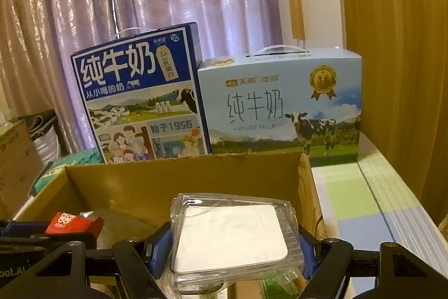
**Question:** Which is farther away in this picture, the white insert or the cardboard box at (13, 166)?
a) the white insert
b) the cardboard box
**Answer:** b)

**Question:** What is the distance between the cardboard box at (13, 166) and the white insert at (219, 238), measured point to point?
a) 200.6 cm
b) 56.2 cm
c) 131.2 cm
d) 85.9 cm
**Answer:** c)

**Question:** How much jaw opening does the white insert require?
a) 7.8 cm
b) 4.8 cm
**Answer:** b)

